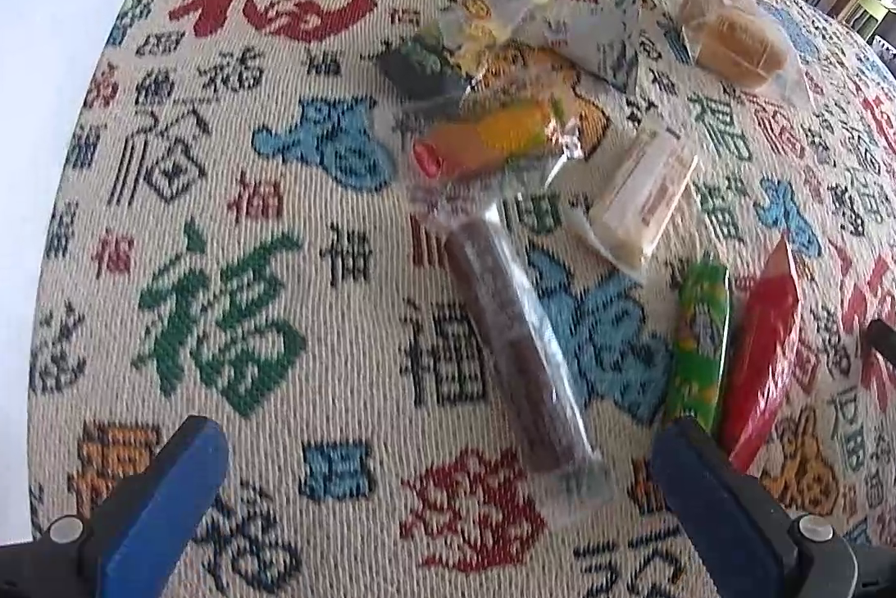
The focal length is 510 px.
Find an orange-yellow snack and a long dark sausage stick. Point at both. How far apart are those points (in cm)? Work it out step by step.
Orange-yellow snack: pixel (497, 138), depth ≈ 20.4 cm
Long dark sausage stick: pixel (517, 359), depth ≈ 16.6 cm
Gap in the image plane ≈ 8.5 cm
Depth gap = 20.4 - 16.6 = 3.8 cm
Straight-line distance = √(gap in the image plane² + depth gap²) = √(8.5² + 3.8²) = 9.3 cm
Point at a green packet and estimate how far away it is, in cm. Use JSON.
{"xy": [699, 343], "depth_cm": 17.8}
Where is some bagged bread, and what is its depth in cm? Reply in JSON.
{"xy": [739, 35], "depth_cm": 26.5}
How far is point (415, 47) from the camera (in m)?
0.224
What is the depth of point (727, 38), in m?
0.268
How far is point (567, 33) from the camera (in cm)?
25.6
